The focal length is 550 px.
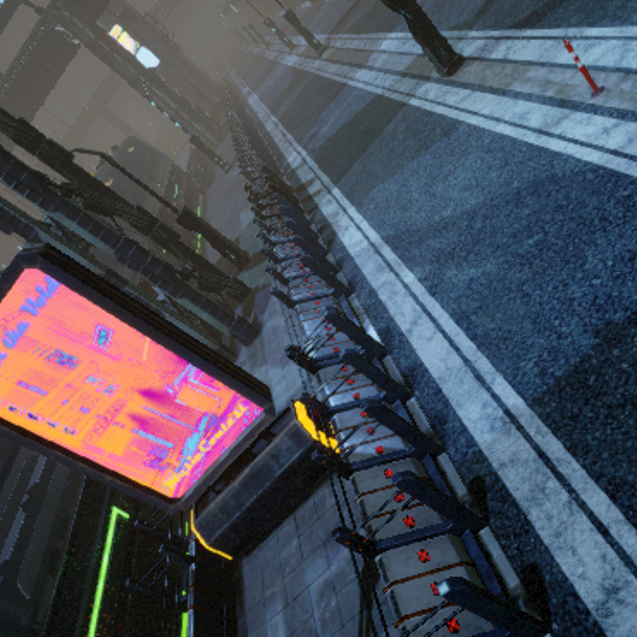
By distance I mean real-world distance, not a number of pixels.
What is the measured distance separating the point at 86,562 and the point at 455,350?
6305 millimetres

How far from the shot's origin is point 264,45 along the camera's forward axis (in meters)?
58.7

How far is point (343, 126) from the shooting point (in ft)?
60.4

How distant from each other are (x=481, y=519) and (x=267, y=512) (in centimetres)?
357

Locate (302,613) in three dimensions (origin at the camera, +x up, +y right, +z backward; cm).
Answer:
(-375, -20, -670)

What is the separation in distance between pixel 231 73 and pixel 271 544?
74.3 metres

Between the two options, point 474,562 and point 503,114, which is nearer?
point 474,562

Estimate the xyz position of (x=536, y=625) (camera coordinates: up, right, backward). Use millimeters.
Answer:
(-2518, 1784, -4248)

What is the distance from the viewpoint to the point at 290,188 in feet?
59.7

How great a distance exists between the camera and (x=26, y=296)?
1707 cm

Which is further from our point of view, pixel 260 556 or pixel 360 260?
pixel 360 260

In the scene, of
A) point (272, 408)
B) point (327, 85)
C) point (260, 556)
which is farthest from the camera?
point (327, 85)

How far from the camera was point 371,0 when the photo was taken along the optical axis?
89.8 feet

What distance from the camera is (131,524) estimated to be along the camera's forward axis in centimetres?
935

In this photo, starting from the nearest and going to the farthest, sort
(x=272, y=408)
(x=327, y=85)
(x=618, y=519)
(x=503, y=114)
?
(x=618, y=519) → (x=272, y=408) → (x=503, y=114) → (x=327, y=85)

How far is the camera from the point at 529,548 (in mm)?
4951

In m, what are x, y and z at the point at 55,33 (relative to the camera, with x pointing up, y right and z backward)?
(17.14, -15.90, -35.70)

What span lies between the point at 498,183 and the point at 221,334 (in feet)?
29.6

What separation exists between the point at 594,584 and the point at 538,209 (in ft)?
17.3

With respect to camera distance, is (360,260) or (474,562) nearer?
(474,562)

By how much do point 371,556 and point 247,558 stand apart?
12.1 feet

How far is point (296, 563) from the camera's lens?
24.1 feet

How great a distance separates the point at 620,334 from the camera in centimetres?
562
